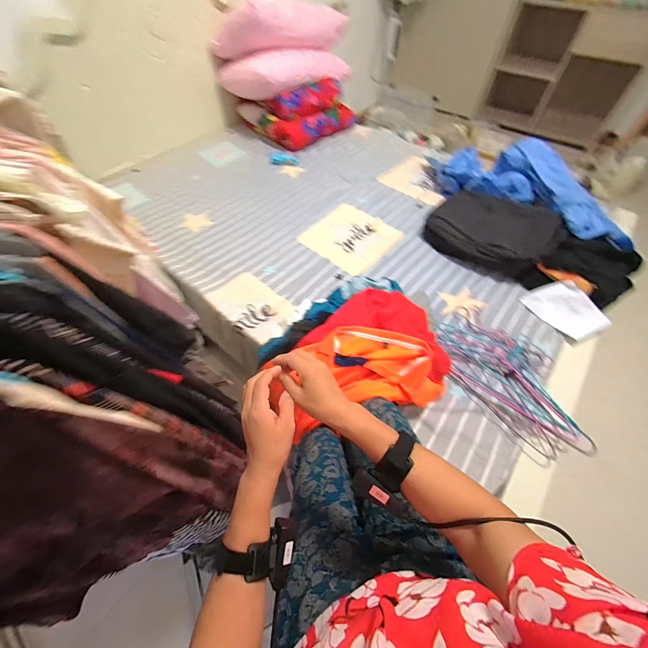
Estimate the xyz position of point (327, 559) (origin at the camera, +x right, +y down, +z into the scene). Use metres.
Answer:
(0.006, 0.391, 0.467)

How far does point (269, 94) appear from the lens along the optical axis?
1413mm

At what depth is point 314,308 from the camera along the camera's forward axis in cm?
79.2

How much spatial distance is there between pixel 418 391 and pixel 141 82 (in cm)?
188.3

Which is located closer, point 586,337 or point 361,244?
point 586,337

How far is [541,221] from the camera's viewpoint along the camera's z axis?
1.009 m

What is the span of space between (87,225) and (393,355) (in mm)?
684

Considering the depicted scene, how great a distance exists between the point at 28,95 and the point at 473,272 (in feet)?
6.128

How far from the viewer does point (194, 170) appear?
1529 millimetres

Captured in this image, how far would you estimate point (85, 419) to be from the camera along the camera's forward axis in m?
0.280

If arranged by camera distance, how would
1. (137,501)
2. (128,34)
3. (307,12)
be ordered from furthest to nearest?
(307,12) → (128,34) → (137,501)

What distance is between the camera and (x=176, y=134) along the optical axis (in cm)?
158.9

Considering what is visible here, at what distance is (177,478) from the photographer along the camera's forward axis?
403 millimetres

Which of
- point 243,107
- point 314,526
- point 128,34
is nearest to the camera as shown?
point 314,526

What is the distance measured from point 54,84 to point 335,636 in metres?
1.923

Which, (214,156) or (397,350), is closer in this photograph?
(397,350)

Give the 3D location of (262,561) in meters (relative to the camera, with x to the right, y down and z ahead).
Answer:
(-0.073, 0.280, 0.331)

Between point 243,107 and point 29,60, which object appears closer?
point 29,60

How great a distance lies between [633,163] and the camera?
6.124 ft

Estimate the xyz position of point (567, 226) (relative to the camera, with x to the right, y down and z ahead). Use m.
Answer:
(0.840, -0.335, 0.970)

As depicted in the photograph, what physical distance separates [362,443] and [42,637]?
4.194ft

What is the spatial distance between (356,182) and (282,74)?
0.844 m

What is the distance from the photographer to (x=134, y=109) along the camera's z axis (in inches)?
55.54
